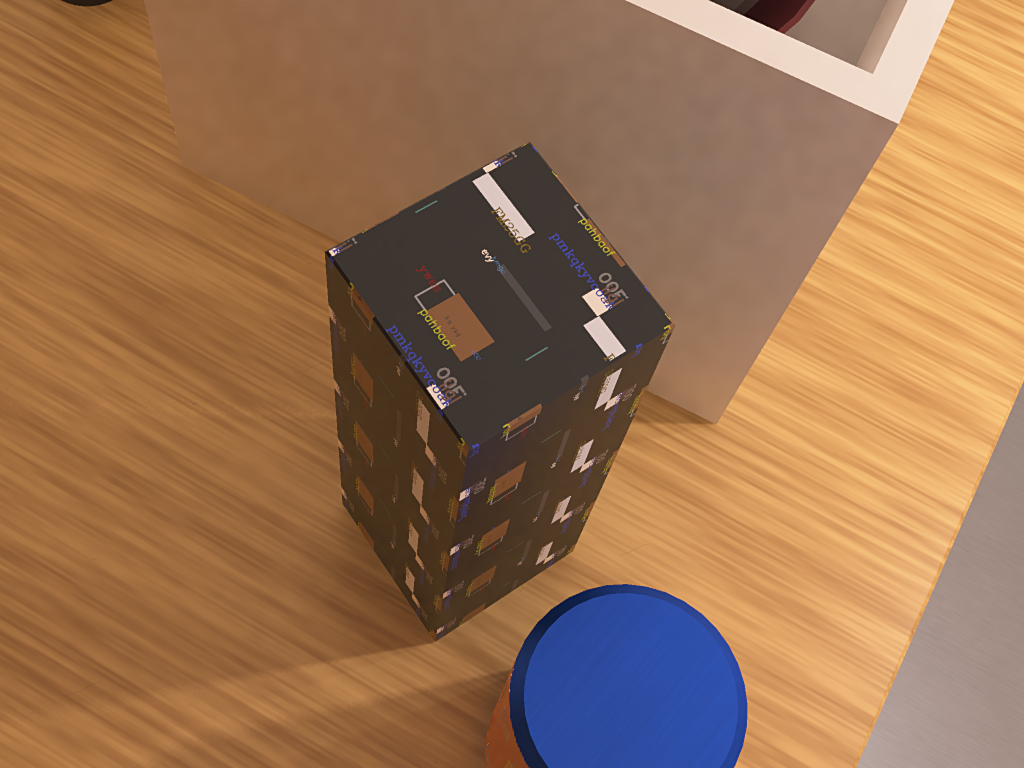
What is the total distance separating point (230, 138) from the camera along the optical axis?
0.560 m

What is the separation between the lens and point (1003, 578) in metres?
1.556

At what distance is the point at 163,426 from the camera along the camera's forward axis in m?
0.551

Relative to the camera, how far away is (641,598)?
42.7 centimetres

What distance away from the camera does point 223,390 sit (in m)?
0.560

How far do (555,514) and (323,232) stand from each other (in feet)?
0.641

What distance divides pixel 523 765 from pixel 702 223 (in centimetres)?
18.6

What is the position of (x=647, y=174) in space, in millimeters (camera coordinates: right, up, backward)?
(45, 69, -447)

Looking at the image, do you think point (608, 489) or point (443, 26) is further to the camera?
point (608, 489)

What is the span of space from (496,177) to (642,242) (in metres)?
0.124

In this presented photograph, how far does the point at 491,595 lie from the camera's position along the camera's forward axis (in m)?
0.516

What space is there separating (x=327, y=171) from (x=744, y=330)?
17.8 centimetres

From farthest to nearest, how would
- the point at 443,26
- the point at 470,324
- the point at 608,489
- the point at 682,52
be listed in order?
the point at 608,489 → the point at 443,26 → the point at 682,52 → the point at 470,324

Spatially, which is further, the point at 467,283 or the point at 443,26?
the point at 443,26

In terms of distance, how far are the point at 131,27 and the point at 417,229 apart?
331mm

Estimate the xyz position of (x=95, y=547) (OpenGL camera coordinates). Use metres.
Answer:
(-0.162, -0.064, -0.529)

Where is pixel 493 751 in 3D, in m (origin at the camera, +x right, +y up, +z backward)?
(-0.006, -0.128, -0.472)

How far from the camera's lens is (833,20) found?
664 mm

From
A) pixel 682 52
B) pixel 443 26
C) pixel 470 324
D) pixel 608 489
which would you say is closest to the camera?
pixel 470 324

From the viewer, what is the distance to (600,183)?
464 millimetres

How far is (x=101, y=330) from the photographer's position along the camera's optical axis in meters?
0.566

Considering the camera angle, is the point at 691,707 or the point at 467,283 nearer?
the point at 467,283

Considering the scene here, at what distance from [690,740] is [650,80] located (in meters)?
0.199
